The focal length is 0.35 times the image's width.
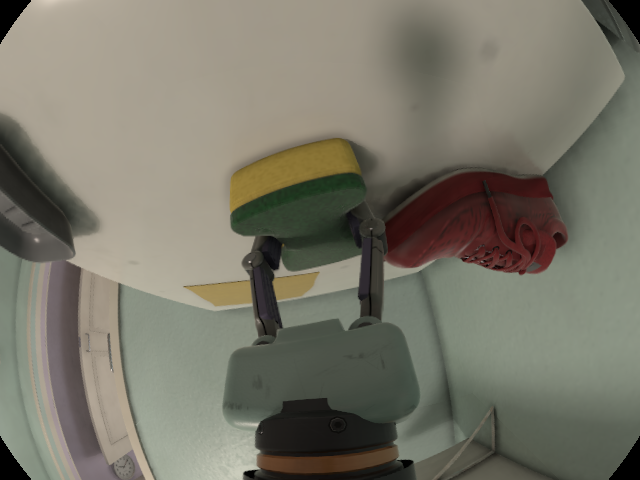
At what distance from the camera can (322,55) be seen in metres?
0.060

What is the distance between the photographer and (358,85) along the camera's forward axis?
0.074m

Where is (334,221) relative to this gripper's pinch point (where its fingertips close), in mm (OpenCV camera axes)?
(12, -2, -16)

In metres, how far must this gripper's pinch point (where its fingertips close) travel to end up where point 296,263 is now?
0.041

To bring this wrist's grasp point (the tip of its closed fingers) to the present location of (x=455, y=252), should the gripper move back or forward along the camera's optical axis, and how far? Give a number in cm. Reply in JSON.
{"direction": "forward", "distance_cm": 3.2}

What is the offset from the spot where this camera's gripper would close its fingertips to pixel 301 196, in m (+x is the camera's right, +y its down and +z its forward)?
(-0.003, -0.009, -0.041)

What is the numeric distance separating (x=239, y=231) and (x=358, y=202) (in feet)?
0.184

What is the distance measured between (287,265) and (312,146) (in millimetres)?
90

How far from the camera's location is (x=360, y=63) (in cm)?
6.5

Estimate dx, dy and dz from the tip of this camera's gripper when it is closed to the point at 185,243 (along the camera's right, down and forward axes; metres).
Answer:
(-0.106, 0.011, 0.035)

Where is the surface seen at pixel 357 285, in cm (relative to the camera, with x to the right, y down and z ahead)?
(8.9, 10.8, 52.5)

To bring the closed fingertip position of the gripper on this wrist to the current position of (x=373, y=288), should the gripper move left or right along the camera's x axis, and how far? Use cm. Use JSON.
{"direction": "right", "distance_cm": 2.3}

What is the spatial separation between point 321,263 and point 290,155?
0.301 feet

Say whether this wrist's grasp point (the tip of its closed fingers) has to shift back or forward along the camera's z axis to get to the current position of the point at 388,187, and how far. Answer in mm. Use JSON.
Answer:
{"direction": "forward", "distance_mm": 22}

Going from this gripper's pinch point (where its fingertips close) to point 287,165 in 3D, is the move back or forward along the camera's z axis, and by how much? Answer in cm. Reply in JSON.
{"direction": "back", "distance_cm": 3.4}

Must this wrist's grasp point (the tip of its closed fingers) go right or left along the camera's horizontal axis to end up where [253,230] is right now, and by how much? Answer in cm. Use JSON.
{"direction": "left", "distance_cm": 2.7}

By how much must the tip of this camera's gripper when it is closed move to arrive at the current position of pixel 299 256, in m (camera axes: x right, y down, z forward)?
(-0.009, 0.019, 0.019)

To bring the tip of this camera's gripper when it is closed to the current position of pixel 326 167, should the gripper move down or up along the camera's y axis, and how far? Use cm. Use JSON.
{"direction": "up", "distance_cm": 2.2}

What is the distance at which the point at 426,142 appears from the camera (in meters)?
0.111

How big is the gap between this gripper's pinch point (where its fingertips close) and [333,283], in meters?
0.322
